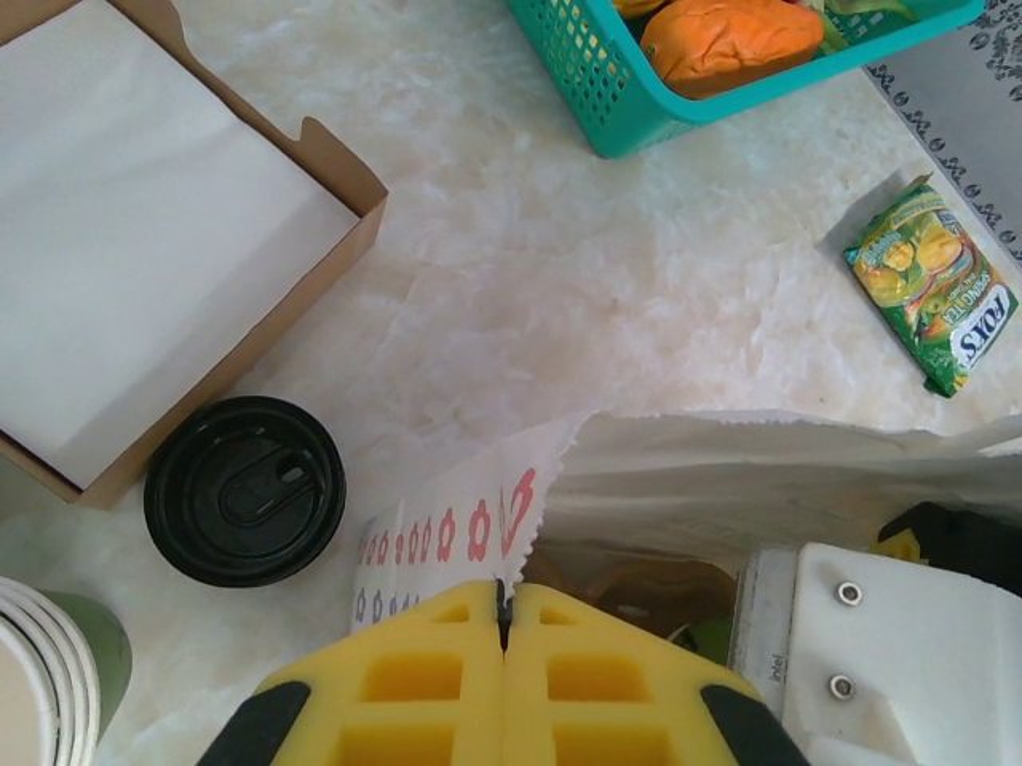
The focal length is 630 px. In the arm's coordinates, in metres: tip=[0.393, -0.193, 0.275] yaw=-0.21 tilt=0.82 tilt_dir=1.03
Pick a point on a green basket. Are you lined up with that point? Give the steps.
Green basket: at (583, 72)
Where the gripper would land if lowered vertically: (341, 593)
Offset right in the image: about 0.122 m
Offset up in the image: about 0.326 m
Image right, in the arm's axes = (cos(yaw), sin(yaw)) = (cos(-0.21), sin(-0.21)) = (0.978, -0.208)
Image up, in the arm's axes = (-sin(yaw), cos(yaw)) = (0.208, 0.978)
Move = offset right * image right + offset up * image up = 0.122 * (0.978, -0.208) + 0.326 * (0.208, 0.978) = (0.187, 0.293) m
New position = tip + move = (0.393, -0.193) + (0.187, 0.293) = (0.580, 0.100) m
Distance to move = sqrt(0.187^2 + 0.293^2) = 0.348 m
Lined up (within 0.02 m)? 0.348 >= 0.02, so no
